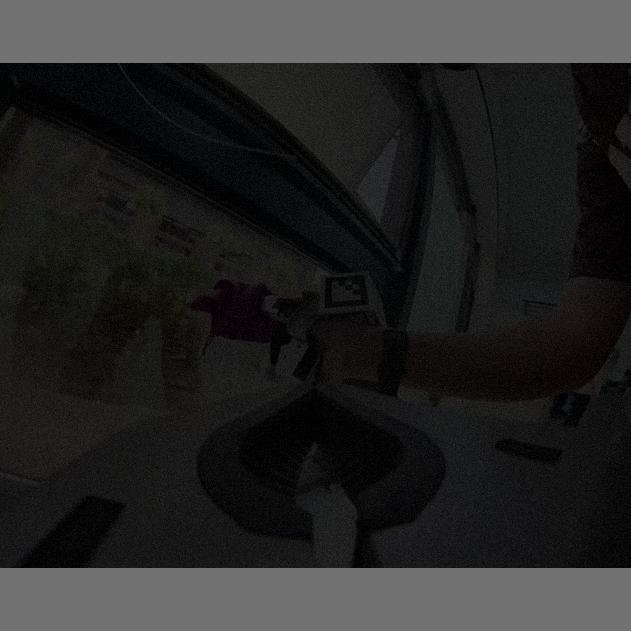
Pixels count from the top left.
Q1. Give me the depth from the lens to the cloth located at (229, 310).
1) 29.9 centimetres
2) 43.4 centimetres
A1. 1) 29.9 centimetres

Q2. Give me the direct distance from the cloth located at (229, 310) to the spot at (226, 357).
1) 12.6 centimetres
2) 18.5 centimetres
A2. 1) 12.6 centimetres

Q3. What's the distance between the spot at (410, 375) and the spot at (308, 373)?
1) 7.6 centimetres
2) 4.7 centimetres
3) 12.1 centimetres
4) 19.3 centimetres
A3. 3) 12.1 centimetres

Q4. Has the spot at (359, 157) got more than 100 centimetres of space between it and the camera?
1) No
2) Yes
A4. 1) No

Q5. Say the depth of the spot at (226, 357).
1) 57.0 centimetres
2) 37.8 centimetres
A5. 2) 37.8 centimetres

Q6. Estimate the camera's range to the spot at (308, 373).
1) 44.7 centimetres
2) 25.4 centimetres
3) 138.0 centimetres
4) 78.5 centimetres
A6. 2) 25.4 centimetres

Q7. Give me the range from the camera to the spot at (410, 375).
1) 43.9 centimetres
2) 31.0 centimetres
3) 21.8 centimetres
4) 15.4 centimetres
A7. 3) 21.8 centimetres

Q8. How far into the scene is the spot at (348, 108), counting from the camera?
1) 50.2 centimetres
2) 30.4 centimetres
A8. 1) 50.2 centimetres

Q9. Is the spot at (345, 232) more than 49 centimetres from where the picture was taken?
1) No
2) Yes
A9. 1) No

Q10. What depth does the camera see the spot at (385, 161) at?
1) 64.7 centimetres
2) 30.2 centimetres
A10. 1) 64.7 centimetres

